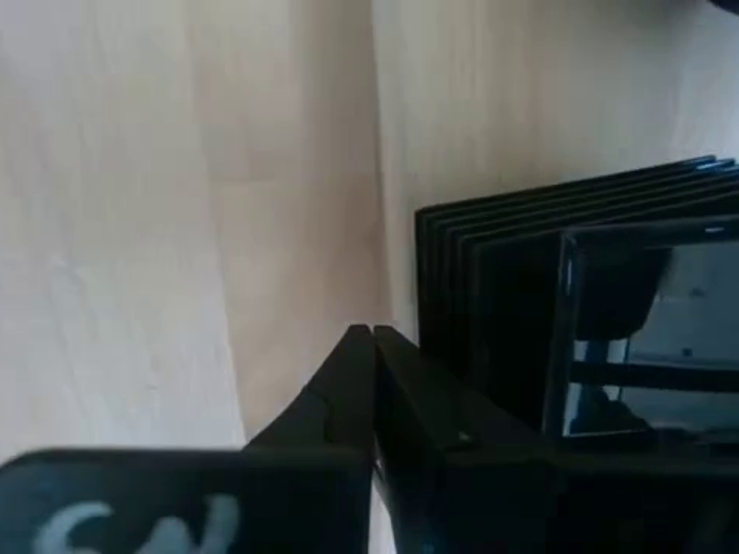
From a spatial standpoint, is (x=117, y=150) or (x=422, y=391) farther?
(x=117, y=150)

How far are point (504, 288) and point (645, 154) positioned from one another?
0.301 ft

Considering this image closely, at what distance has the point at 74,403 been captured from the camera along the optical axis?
0.146 meters

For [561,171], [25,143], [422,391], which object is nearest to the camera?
[422,391]

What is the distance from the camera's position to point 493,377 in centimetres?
10.8

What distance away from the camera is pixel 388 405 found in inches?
3.36

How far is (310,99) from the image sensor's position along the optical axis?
13.6cm

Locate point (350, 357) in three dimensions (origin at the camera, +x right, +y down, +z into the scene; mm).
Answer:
(-4, 14, 87)

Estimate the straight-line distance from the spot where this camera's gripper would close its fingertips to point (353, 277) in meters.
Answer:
0.050

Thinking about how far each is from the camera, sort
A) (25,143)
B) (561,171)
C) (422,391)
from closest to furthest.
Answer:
(422,391) < (25,143) < (561,171)

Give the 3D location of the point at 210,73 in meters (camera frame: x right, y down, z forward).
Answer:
(-0.042, -0.053, 0.126)

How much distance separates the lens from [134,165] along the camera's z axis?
0.128 meters

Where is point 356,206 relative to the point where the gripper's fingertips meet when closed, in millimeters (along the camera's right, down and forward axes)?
(-4, -39, 38)

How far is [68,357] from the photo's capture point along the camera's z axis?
141 mm

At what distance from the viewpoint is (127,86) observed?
4.75 inches

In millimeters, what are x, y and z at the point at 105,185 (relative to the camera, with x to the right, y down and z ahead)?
(-71, -25, 127)

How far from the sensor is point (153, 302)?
0.143 metres

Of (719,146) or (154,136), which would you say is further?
(719,146)

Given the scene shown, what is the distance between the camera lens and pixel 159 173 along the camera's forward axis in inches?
5.14

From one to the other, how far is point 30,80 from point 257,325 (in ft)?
0.294

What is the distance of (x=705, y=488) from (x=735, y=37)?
0.168 m

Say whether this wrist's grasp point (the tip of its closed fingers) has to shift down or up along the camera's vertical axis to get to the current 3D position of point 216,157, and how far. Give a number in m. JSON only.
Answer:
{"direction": "up", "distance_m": 0.051}

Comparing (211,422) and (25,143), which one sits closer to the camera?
(25,143)

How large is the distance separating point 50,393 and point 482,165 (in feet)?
0.482

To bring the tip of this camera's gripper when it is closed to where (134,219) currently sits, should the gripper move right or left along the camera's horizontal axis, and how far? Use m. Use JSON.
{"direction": "left", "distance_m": 0.065}

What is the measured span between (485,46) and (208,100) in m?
0.076

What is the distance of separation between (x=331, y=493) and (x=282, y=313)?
0.410 feet
